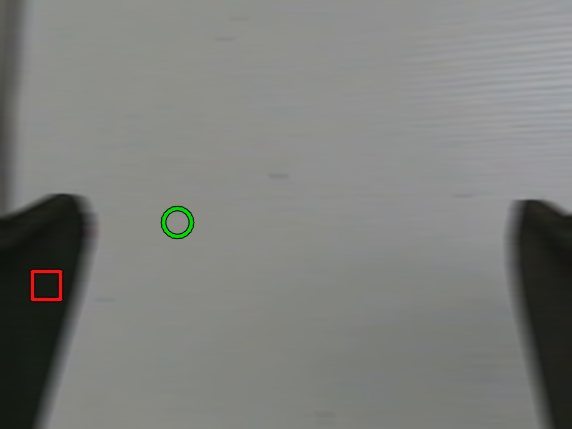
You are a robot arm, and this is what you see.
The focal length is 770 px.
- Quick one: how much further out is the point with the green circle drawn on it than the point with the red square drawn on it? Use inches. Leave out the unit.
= 13.7
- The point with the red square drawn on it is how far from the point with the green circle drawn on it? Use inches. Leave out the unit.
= 13.7
